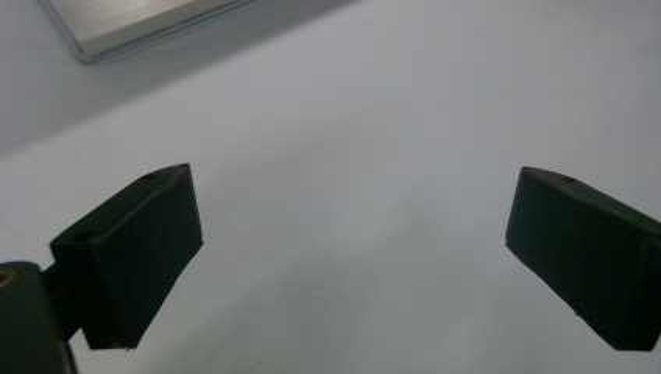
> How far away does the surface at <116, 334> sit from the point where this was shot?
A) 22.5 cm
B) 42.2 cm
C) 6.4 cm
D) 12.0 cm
C
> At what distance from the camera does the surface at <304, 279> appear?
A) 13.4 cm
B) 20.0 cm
A
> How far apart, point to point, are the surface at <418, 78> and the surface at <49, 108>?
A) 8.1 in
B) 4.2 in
A
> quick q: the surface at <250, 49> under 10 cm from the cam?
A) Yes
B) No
B
